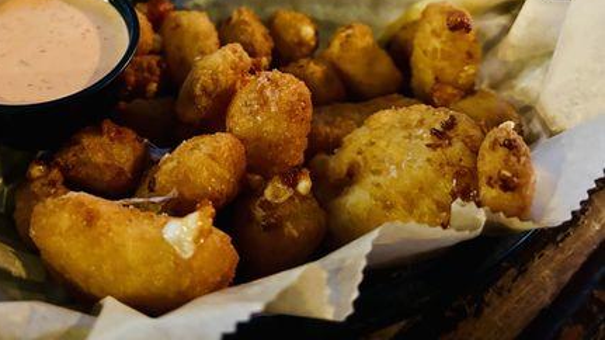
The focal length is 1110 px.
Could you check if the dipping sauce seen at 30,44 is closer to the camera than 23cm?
no
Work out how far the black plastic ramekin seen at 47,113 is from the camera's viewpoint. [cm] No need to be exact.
Around 31cm.
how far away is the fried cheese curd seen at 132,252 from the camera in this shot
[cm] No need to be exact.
Close to 28cm.
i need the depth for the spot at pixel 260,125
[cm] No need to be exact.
It's 31cm away.
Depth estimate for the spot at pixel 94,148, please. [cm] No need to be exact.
It's about 31cm away.
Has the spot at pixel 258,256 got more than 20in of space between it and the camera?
no
